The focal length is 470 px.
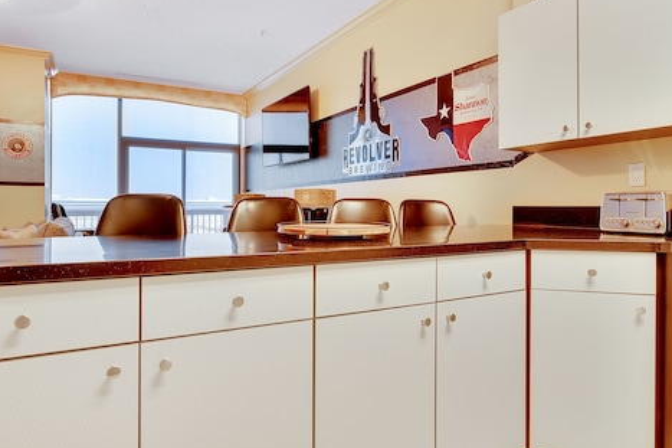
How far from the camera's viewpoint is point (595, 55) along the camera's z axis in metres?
2.09

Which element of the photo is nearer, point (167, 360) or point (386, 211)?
point (167, 360)

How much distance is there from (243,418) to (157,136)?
661cm

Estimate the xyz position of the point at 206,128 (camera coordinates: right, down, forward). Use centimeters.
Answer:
(-202, -148, 743)

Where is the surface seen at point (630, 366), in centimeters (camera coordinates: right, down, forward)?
(104, 50, 164)

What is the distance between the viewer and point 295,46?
5215mm

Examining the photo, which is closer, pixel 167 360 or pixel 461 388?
pixel 167 360

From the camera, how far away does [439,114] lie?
11.4 feet

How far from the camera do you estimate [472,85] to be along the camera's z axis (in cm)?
317

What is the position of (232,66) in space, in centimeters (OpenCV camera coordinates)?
(-130, -197, 599)

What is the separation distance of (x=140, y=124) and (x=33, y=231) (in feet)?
16.0

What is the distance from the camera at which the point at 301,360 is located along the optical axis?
126 centimetres

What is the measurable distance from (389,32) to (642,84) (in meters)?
2.50

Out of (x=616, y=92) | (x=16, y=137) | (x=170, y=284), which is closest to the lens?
(x=170, y=284)

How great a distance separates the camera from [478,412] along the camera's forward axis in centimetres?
160

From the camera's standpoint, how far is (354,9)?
4.23m

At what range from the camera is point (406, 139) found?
3838mm

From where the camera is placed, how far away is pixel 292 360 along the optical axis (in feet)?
4.09

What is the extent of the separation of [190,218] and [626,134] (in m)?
6.28

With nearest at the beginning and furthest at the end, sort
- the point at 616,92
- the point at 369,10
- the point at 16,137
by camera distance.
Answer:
1. the point at 616,92
2. the point at 369,10
3. the point at 16,137

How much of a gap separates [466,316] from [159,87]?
6.35m

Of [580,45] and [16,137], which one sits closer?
[580,45]

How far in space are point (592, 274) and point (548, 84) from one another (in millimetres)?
1049
